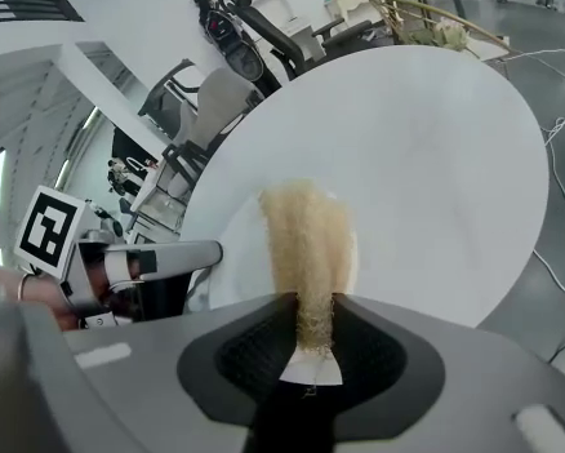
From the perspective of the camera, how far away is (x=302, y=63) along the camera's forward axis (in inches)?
28.46

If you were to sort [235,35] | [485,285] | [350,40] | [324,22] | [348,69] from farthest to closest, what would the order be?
[324,22], [235,35], [350,40], [348,69], [485,285]

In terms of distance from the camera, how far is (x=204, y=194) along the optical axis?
0.335 metres

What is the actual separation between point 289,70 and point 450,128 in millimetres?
1032

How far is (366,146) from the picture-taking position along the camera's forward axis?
0.557 feet

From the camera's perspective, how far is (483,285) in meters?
0.078

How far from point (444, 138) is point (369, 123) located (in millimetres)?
85

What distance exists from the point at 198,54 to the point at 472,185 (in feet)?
9.612

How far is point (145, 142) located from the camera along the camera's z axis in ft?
5.723

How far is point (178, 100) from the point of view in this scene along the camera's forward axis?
136.0 centimetres

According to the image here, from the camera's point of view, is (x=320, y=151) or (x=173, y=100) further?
(x=173, y=100)

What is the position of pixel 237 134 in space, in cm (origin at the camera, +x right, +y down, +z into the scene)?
(-9.4, -18.2, 36.6)

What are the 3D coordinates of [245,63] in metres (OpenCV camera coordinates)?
(-0.427, -1.590, 1.550)

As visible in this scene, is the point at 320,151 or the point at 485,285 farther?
the point at 320,151

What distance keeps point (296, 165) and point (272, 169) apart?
0.037m

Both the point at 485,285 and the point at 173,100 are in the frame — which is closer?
the point at 485,285

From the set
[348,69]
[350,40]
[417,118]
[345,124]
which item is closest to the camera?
[417,118]

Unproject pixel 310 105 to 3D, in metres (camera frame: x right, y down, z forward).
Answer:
(0.039, -0.189, 0.265)

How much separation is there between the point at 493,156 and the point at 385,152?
93 millimetres

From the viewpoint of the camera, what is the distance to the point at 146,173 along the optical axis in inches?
70.68

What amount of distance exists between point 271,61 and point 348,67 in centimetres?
216.2

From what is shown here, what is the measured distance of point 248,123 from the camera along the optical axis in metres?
0.363

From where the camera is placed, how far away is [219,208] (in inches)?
11.22
